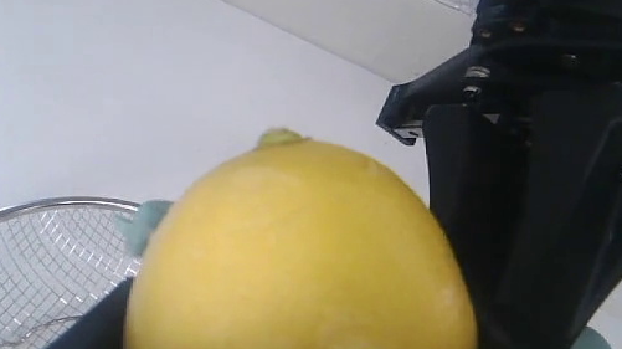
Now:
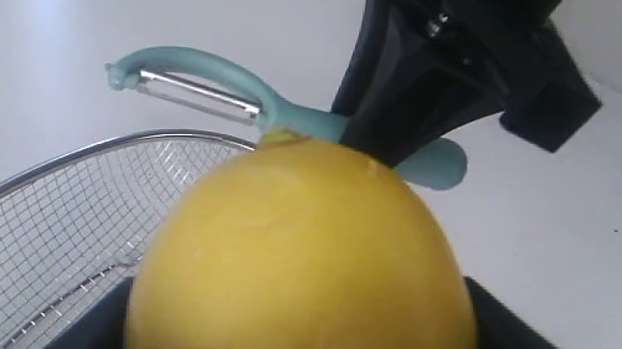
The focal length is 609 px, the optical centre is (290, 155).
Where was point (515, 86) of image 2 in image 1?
moved
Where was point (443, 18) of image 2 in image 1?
moved
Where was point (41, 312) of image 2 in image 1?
out of view
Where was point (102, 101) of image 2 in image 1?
out of view
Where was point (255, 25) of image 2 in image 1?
[152, 84]
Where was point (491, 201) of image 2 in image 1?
hidden
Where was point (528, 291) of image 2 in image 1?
hidden
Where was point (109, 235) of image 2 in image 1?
out of view
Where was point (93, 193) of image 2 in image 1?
out of view
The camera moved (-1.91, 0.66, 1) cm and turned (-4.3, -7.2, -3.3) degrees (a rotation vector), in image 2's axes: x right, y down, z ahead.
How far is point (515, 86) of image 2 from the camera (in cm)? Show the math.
In image 1: it moved, so can't triangulate
Estimated depth ≈ 19.0 cm
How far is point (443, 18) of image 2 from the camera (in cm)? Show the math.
In image 1: it moved, so can't triangulate
Estimated depth ≈ 20.0 cm
